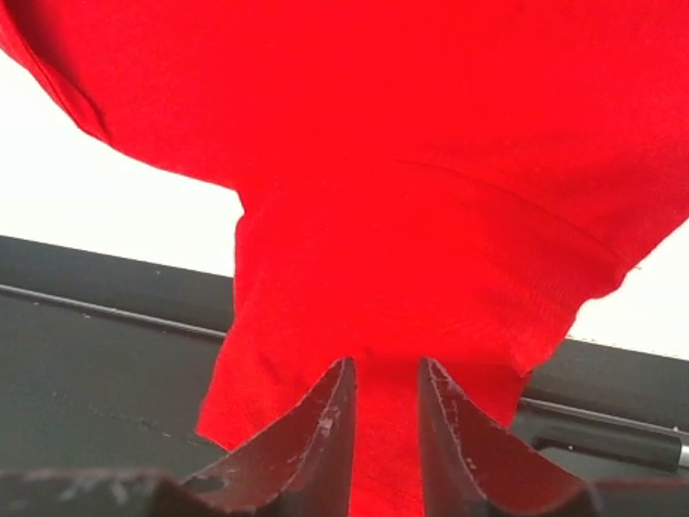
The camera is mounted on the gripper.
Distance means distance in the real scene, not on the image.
<question>Tell me how far it is between the spot at pixel <535, 417> and the spot at pixel <147, 15>.</question>
<answer>approx 28.3 cm</answer>
<question>For the spot at pixel <27, 367> and the spot at pixel <665, 345>, how much farther from the camera is the first?</question>
<answer>About 13.4 cm.</answer>
<question>does the spot at pixel <175, 328> sit closer to the lens than the spot at pixel <484, 330> does</question>
<answer>no</answer>
